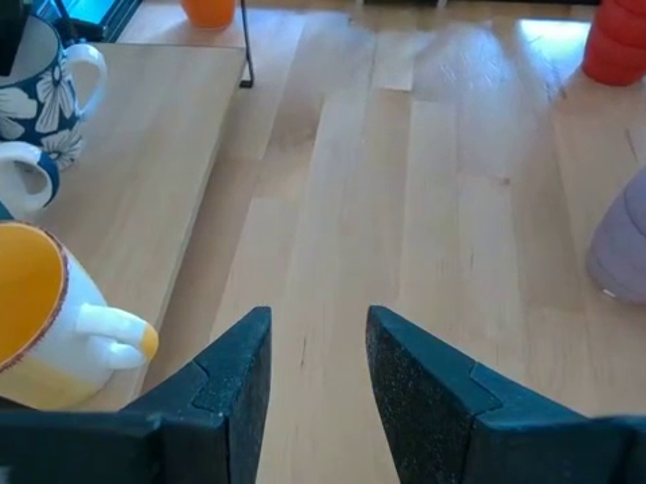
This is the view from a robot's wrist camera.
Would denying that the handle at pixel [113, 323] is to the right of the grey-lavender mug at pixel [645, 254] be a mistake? No
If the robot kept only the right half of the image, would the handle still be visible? No
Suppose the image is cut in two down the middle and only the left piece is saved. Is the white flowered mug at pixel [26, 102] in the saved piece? Yes
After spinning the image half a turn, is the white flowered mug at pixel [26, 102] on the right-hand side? Yes
